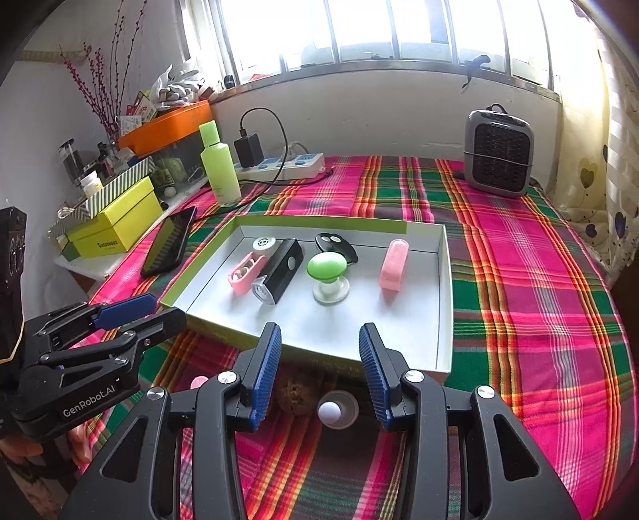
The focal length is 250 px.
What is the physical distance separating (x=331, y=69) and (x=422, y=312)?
55.9 centimetres

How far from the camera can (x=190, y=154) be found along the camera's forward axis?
21.19 inches

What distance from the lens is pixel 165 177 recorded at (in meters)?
0.53

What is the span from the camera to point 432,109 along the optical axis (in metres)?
0.43

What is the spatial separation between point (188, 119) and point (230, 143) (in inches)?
7.08

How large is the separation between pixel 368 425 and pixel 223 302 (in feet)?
0.57

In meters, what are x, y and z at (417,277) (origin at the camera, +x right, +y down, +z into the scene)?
(0.093, 0.008, 0.215)

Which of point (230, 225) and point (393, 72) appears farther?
point (393, 72)

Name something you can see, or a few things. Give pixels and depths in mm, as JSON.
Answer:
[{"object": "grey heater", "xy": [499, 152], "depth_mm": 258}, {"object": "shallow white tray", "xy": [446, 320], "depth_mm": 152}, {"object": "small white-balled cup", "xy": [338, 409], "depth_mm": 118}, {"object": "pink case", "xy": [393, 266], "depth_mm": 199}, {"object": "green-topped knob", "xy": [328, 272], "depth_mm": 196}, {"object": "black key fob", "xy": [334, 245], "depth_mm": 239}]

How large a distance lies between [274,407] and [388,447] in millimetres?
82

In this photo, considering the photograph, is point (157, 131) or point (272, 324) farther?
point (157, 131)

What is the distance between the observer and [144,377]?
0.18 meters

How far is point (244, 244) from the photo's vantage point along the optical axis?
299mm

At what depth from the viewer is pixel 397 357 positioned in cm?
9.0

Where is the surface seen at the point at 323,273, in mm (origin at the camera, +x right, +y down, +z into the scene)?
(5, 4, 196)

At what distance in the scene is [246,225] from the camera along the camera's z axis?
0.29 meters

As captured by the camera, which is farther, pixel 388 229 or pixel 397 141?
pixel 397 141

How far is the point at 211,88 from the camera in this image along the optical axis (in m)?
0.48
